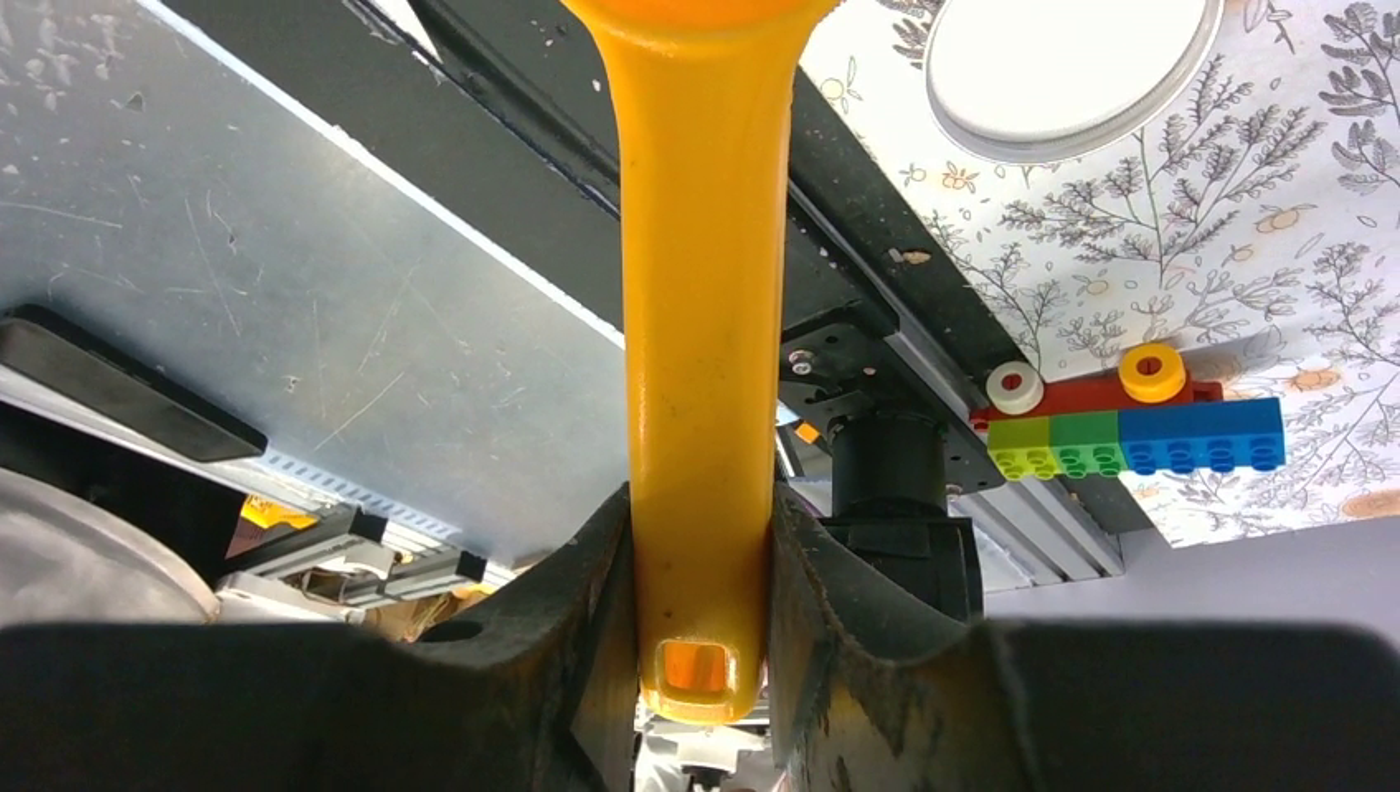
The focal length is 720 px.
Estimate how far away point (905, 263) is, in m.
0.347
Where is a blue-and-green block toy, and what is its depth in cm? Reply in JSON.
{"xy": [1217, 436], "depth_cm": 32.4}
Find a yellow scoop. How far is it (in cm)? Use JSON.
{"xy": [697, 53], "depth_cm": 8.5}
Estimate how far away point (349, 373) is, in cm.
44.6
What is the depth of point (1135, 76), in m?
0.236
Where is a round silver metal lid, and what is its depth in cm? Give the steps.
Pixel: (1052, 73)
Endpoints: (927, 82), (1189, 82)
Size in the image = 1189 − 927 = 262 px
Physical size ≈ 8.5 cm
Distance = focal length × physical size / size in the image = 720 × 8.5 / 262 = 23.4 cm
